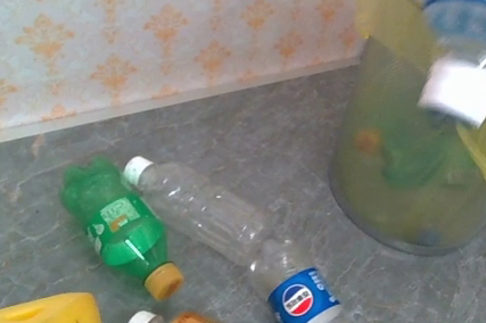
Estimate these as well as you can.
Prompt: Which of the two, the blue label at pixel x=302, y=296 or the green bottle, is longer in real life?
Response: green bottle

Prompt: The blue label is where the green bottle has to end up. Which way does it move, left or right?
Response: right

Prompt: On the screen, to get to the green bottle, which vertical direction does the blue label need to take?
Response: up

